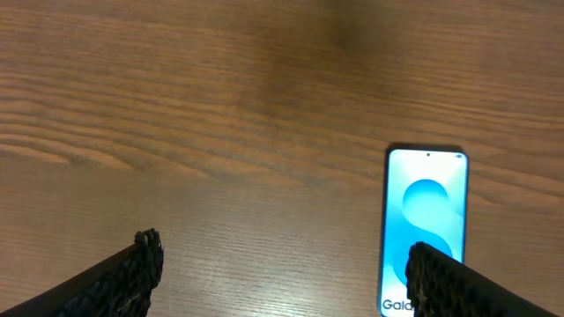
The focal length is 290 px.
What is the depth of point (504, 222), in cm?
27.0
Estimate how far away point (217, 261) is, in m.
0.27
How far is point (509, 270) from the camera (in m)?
0.27
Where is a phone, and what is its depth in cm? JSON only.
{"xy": [426, 173], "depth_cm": 26.2}
